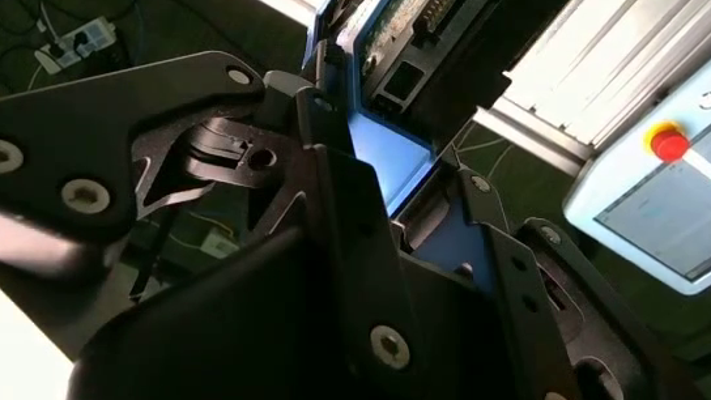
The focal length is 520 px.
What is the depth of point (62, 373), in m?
0.06
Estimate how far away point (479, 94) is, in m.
0.13
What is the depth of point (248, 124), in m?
0.11
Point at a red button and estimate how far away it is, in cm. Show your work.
Position in the image: (668, 144)
Endpoints: (658, 133), (681, 157)
Apparent size = √((681 - 658)² + (157 - 133)²) = 33 px
Real size ≈ 3.0 cm
Distance = focal length × real size / apparent size = 520 × 3.0 / 33 = 47.3 cm
